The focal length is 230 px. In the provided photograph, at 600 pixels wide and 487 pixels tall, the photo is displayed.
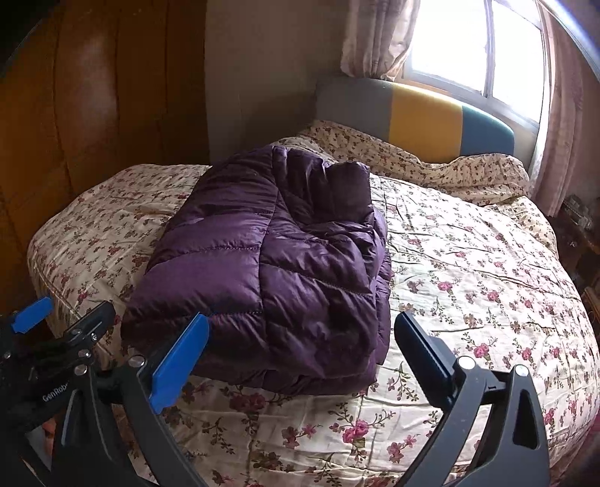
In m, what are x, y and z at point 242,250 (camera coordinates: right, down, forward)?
(-0.042, -0.002, 0.171)

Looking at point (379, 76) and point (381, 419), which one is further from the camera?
point (379, 76)

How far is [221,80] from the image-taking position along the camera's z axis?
124.7cm

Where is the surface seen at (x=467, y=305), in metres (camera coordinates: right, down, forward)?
(0.238, 0.076, 0.257)

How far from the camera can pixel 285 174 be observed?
26.1cm

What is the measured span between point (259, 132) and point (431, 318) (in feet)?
5.120

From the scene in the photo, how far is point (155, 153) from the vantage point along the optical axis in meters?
1.162

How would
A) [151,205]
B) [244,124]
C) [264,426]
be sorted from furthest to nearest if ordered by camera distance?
[244,124], [151,205], [264,426]

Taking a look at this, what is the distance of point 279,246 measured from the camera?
17.5cm

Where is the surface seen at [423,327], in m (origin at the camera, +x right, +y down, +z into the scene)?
(0.148, 0.090, 0.235)

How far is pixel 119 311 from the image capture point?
22.2 cm

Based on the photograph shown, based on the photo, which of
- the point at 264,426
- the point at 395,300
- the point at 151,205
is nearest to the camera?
the point at 264,426

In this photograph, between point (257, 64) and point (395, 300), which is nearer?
point (395, 300)

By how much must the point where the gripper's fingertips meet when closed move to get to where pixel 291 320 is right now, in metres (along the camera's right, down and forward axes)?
(-0.005, 0.004, 0.005)

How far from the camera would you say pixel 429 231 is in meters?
0.394

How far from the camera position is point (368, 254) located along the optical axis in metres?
0.185

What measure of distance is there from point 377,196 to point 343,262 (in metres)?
0.378

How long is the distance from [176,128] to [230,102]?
0.425 meters

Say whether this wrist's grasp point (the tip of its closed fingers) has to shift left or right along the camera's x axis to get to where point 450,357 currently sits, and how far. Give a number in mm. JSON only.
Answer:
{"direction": "right", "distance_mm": 59}

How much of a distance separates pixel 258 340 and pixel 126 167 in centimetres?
138.6

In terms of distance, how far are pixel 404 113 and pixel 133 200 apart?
1.108 meters

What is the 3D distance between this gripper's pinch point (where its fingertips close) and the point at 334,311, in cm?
2.5

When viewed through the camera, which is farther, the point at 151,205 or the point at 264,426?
the point at 151,205

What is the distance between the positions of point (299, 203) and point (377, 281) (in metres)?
0.118

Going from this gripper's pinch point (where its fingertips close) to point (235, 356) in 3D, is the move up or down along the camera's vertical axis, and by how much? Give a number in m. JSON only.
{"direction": "down", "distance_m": 0.028}

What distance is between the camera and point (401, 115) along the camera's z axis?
85.1cm

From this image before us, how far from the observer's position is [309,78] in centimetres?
111.0
